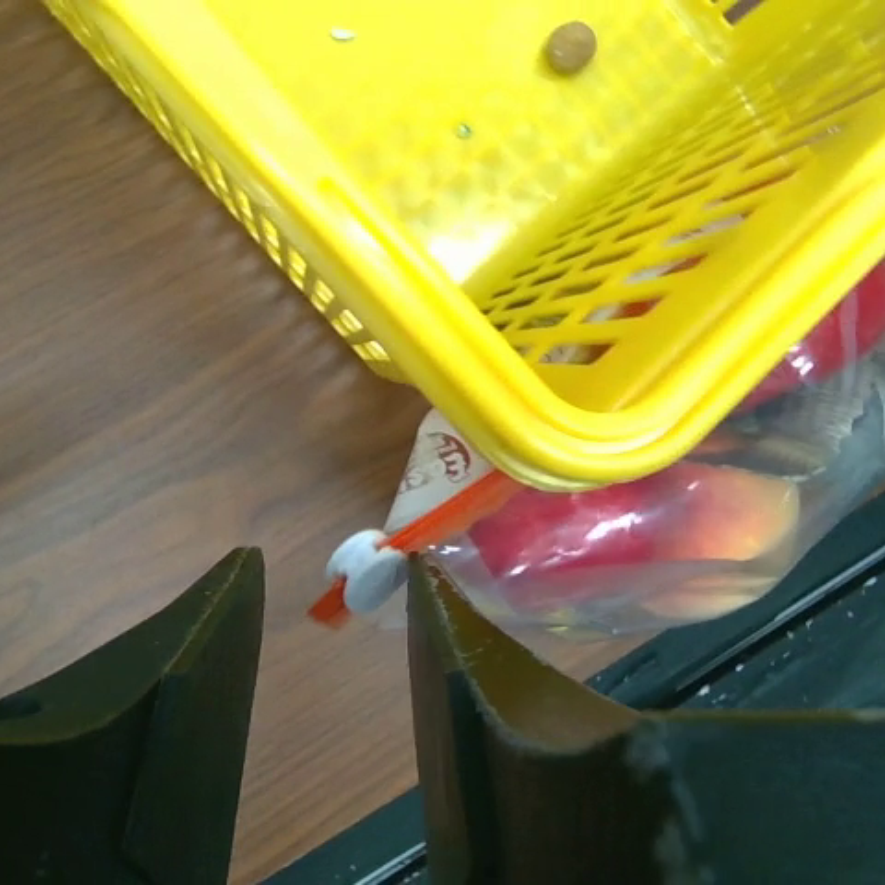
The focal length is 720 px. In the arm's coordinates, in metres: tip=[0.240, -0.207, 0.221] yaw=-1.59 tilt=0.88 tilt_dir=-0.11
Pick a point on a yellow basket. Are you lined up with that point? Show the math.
Yellow basket: at (469, 203)
Spot straight below the gripper: (332, 564)
Error right in the picture ≈ 0.080 m
Error up in the picture ≈ 0.156 m
Picture right, in the arm's axes = (cos(yaw), sin(yaw)) = (cos(-1.59), sin(-1.59)) = (-0.019, -1.000)
Picture up, in the arm's axes = (-sin(yaw), cos(yaw)) = (1.000, -0.019)
Move = error right · picture right + error up · picture up = 0.080 · (-0.019, -1.000) + 0.156 · (1.000, -0.019) = (0.154, -0.083) m
Goal = tip + move = (0.240, -0.207) + (0.154, -0.083) = (0.394, -0.290) m
Length of the move = √(0.154² + (-0.083)²) = 0.175 m
Lined up (within 0.02 m)? 0.175 ≥ 0.02, so no
